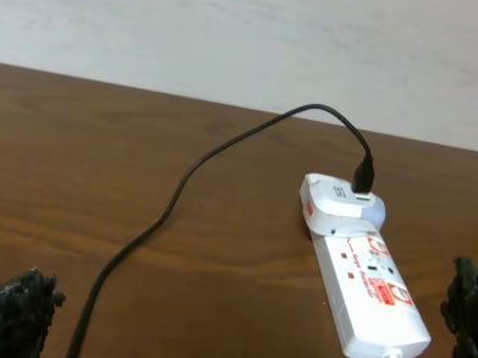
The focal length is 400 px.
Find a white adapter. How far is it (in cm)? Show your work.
Position in the image: (339, 200)
Edge pixels: (326, 290), (396, 266)
Apparent size = √((396 − 326)² + (290 − 266)²) = 74 px
True size ≈ 6.1 cm
Distance = focal length × true size / apparent size = 400 × 6.1 / 74 = 33.0 cm
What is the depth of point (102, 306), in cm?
27.3
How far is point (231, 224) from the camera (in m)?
0.374
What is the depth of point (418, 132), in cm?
65.5
